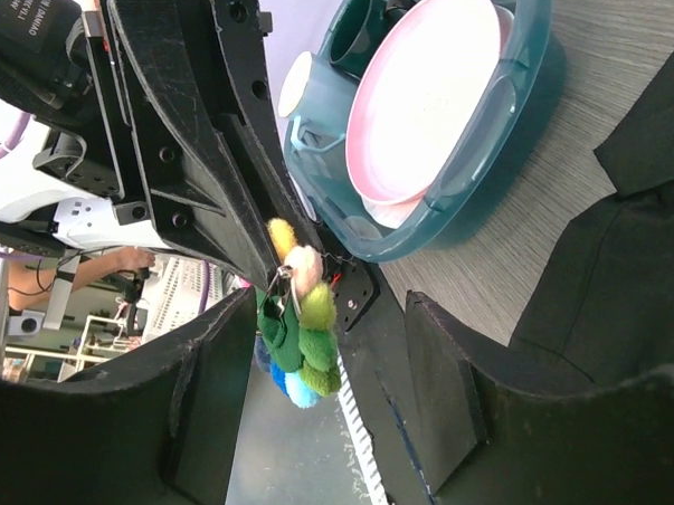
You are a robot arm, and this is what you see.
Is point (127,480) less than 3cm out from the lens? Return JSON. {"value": false}
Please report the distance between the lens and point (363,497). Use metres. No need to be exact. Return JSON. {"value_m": 0.40}
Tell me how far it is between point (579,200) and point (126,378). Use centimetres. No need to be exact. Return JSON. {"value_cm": 30}
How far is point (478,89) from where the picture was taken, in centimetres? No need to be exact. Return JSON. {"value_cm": 35}
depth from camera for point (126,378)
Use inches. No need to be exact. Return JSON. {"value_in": 3}
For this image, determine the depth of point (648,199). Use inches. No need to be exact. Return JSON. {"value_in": 10}
